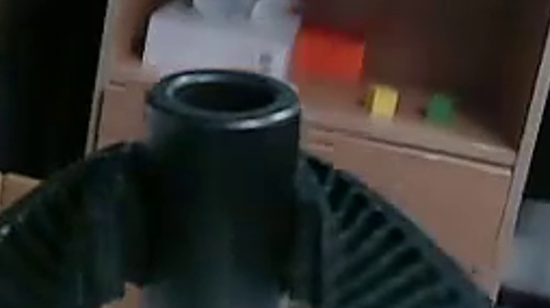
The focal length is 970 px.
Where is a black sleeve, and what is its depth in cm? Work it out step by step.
Location: (221, 237)
Opposite edges: (158, 228), (295, 233)
Size in pixels = √((295 - 158)² + (233 - 228)²) = 137 px
True size ≈ 1.8 cm
Distance = focal length · true size / size in pixels = 970 · 1.8 / 137 = 12.7 cm
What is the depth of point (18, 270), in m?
0.106
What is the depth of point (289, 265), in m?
0.133
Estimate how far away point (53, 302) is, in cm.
10.2
